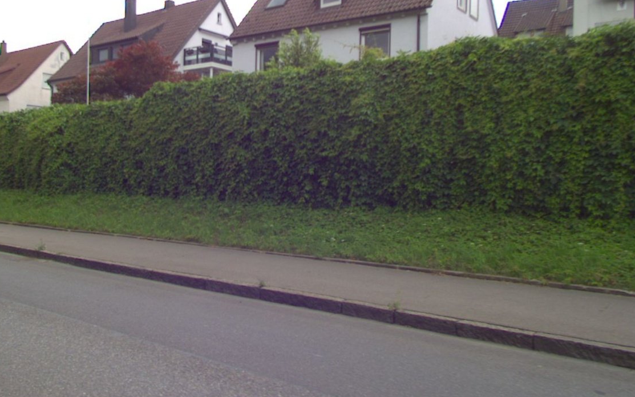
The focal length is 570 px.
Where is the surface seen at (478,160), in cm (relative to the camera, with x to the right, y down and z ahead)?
(279, -67, 1072)

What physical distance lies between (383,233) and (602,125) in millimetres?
3800

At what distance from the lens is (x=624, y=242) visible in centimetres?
901

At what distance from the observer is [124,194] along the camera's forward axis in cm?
1588

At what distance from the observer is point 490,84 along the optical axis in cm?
1066

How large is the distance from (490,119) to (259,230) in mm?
4767

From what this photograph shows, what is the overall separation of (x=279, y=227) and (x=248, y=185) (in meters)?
2.21

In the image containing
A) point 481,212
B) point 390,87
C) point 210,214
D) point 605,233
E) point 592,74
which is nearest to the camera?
point 605,233

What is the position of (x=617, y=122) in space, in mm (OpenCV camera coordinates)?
(4554, -1164, 9668)

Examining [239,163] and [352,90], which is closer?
[352,90]

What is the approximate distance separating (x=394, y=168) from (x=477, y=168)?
1.57 metres

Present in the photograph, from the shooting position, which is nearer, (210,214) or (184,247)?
(184,247)

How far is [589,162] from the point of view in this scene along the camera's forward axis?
32.2 feet

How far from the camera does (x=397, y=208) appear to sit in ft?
37.8

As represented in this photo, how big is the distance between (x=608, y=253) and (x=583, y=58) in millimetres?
3257

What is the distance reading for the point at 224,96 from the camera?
45.2ft

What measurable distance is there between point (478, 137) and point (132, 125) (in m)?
9.65

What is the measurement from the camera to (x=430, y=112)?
1109cm

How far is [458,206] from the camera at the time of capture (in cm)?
1101

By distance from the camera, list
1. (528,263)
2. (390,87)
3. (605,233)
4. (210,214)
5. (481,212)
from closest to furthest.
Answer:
(528,263), (605,233), (481,212), (390,87), (210,214)

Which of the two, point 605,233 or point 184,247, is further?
point 184,247

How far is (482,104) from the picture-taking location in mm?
10705

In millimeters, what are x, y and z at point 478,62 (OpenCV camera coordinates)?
(2876, -2416, 10852)
